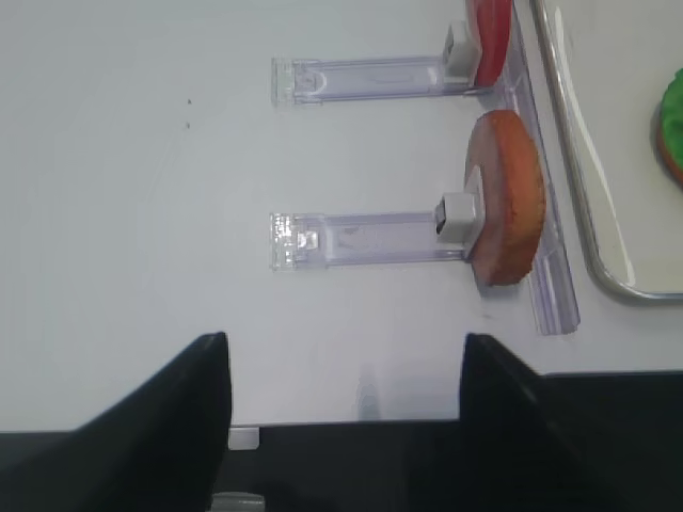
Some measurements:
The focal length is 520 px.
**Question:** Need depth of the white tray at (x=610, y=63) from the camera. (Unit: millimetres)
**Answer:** Looks like 387mm.

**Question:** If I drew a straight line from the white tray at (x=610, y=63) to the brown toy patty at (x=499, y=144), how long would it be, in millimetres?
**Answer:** Close to 192mm.

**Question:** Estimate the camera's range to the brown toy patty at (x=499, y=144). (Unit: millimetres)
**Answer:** Estimated at 260mm.

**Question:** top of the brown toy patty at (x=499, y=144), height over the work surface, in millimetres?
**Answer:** Its top is 98mm up.

